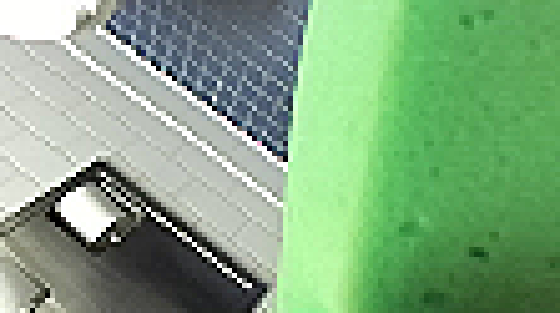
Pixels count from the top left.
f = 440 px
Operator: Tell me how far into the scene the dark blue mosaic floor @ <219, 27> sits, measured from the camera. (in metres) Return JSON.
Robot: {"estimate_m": 1.033}
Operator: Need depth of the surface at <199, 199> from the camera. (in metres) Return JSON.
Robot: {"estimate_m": 1.012}
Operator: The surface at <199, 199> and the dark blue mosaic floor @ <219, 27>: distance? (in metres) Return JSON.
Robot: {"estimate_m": 0.394}
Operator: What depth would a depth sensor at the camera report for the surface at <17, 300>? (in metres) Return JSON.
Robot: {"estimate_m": 0.771}
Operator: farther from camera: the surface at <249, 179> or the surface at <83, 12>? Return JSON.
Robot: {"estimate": "surface at <249, 179>"}
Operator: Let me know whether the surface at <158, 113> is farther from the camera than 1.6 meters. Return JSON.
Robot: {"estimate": false}
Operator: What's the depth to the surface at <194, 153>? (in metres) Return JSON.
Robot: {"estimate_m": 1.086}
